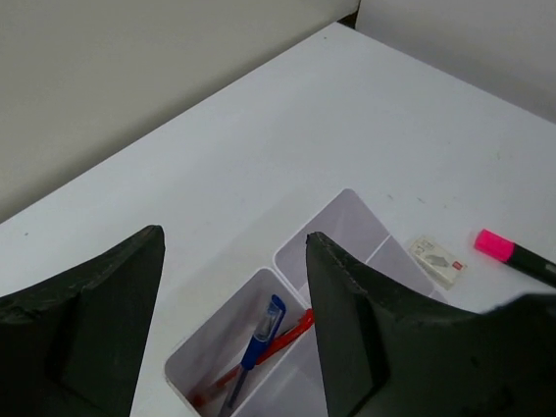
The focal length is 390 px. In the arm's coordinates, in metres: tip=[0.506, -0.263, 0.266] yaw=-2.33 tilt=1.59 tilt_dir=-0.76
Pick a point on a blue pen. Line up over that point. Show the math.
Blue pen: at (260, 338)
Where the gripper would land: (237, 371)
Gap right in the picture ≈ 0.015 m
Gap up in the picture ≈ 0.013 m
Picture right, in the arm's axes = (cos(yaw), sin(yaw)) = (cos(-2.33), sin(-2.33)) = (-0.688, -0.725)
Picture up, in the arm's axes = (-sin(yaw), cos(yaw)) = (0.725, -0.688)
Move = gap right × picture right + gap up × picture up = 0.015 × (-0.688, -0.725) + 0.013 × (0.725, -0.688) = (-0.001, -0.020) m
Goal = tip + move = (0.506, -0.263) + (-0.001, -0.020) = (0.505, -0.283) m
Distance to move = √((-0.001)² + (-0.020)²) = 0.02002 m
Lined up before moving (within 0.02 m)? 0.02002 ≥ 0.02, so no
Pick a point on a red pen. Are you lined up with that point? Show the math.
Red pen: at (289, 335)
Where the gripper would land: (237, 371)
Gap right in the picture ≈ 0.035 m
Gap up in the picture ≈ 0.013 m
Picture right, in the arm's axes = (cos(yaw), sin(yaw)) = (cos(-2.33), sin(-2.33)) = (-0.688, -0.725)
Picture up, in the arm's axes = (-sin(yaw), cos(yaw)) = (0.725, -0.688)
Move = gap right × picture right + gap up × picture up = 0.035 × (-0.688, -0.725) + 0.013 × (0.725, -0.688) = (-0.015, -0.034) m
Goal = tip + move = (0.506, -0.263) + (-0.015, -0.034) = (0.491, -0.297) m
Distance to move = √((-0.015)² + (-0.034)²) = 0.037 m
Lined up (within 0.02 m)? 0.037 ≥ 0.02, so no
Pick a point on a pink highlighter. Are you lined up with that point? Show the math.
Pink highlighter: at (513, 250)
Where the gripper would land: (237, 371)
Gap right in the picture ≈ 0.291 m
Gap up in the picture ≈ 0.140 m
Picture right, in the arm's axes = (cos(yaw), sin(yaw)) = (cos(-2.33), sin(-2.33)) = (-0.688, -0.725)
Picture up, in the arm's axes = (-sin(yaw), cos(yaw)) = (0.725, -0.688)
Move = gap right × picture right + gap up × picture up = 0.291 × (-0.688, -0.725) + 0.140 × (0.725, -0.688) = (-0.099, -0.307) m
Goal = tip + move = (0.506, -0.263) + (-0.099, -0.307) = (0.407, -0.570) m
Distance to move = √((-0.099)² + (-0.307)²) = 0.323 m
Lined up (within 0.02 m)? 0.323 ≥ 0.02, so no
